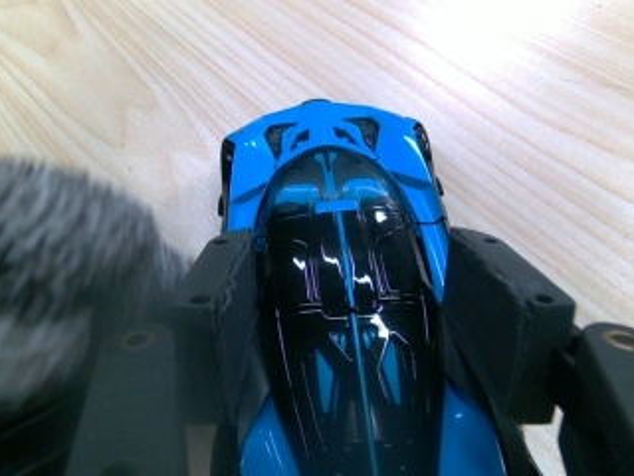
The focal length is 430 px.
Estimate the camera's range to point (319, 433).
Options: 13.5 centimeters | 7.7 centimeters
7.7 centimeters
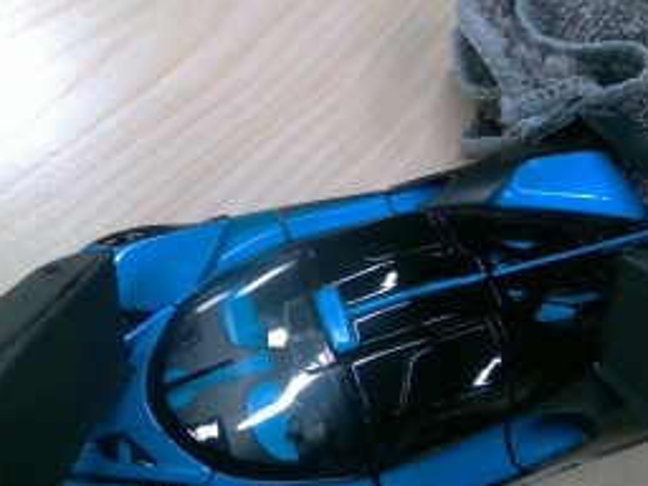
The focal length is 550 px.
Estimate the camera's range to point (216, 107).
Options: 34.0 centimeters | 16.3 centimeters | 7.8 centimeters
16.3 centimeters
